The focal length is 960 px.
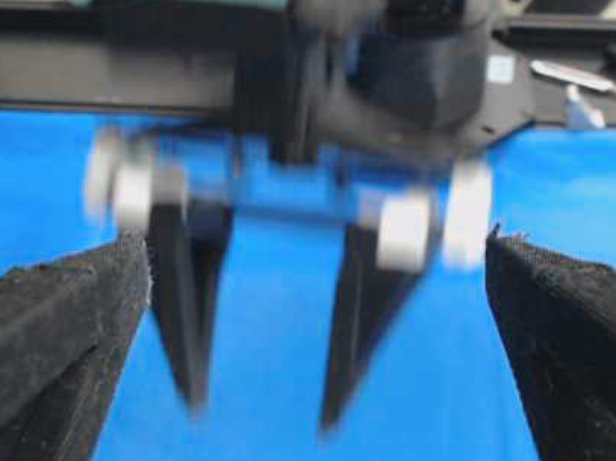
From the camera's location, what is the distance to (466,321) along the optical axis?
596 mm

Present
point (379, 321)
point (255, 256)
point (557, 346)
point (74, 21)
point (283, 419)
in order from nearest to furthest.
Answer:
1. point (557, 346)
2. point (379, 321)
3. point (283, 419)
4. point (255, 256)
5. point (74, 21)

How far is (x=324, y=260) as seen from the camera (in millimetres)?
641

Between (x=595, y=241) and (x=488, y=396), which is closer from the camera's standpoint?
(x=488, y=396)

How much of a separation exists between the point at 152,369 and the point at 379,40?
0.287 metres

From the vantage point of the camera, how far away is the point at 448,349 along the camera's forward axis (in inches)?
22.76

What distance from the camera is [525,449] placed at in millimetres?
521

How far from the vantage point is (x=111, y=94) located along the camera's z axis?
81.6cm

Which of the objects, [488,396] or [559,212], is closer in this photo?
[488,396]

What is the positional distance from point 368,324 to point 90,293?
0.170m

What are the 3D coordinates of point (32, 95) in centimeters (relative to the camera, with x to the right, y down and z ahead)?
(-23.4, -11.5, 81.5)

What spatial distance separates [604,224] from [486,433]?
0.683 ft

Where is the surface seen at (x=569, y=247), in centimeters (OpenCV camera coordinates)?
(17.6, 1.1, 64.8)

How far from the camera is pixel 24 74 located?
2.765 feet

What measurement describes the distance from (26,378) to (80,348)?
0.063 ft

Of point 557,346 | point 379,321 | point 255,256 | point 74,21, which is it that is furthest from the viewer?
point 74,21

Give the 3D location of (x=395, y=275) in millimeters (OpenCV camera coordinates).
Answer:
(28, 14, 303)

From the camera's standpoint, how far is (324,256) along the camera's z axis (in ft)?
2.113

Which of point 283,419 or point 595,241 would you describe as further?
point 595,241

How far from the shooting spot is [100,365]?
0.145 metres

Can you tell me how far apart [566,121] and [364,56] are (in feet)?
0.589

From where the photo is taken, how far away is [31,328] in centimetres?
11.6
